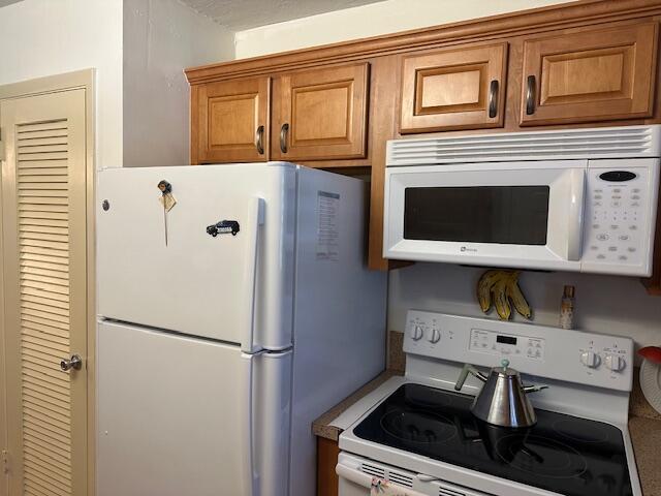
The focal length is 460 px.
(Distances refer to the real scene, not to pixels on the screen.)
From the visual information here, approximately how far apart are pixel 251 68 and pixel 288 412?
127 cm

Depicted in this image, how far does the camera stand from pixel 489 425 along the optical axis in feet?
4.87

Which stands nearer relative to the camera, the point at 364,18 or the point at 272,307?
the point at 272,307

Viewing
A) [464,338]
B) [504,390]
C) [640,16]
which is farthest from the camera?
[464,338]

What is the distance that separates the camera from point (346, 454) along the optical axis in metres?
1.38

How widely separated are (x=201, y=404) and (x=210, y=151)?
1.04 metres

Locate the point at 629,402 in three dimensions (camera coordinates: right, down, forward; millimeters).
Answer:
(1006, 520, 1559)

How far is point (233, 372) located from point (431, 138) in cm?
93

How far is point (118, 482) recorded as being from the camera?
5.20 feet

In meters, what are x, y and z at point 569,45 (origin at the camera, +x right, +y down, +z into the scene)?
(0.68, -0.58, 1.32)

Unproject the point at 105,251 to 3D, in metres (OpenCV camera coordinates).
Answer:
(-0.75, 0.01, 1.55)

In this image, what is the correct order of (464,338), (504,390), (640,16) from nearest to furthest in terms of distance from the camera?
(640,16) < (504,390) < (464,338)

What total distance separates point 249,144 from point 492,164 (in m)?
0.94

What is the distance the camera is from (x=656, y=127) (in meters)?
1.20

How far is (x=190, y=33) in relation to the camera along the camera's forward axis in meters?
1.97

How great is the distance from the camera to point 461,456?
1.28 metres

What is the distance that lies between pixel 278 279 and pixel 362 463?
595 mm

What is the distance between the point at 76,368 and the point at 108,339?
0.42m

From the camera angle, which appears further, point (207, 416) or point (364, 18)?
point (364, 18)

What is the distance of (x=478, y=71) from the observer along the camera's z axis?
1.44 metres

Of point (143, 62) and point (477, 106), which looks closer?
point (477, 106)

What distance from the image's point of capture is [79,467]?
1879 mm

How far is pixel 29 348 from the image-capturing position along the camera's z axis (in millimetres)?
2018
